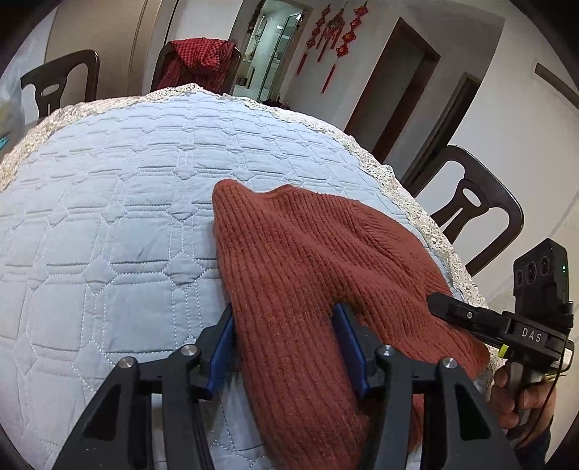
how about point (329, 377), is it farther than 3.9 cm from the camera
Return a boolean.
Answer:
True
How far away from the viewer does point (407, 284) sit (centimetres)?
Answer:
14.0 cm
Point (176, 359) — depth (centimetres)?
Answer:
7.0 cm
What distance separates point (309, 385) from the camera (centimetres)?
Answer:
8.5 cm
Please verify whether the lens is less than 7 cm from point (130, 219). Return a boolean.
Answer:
False
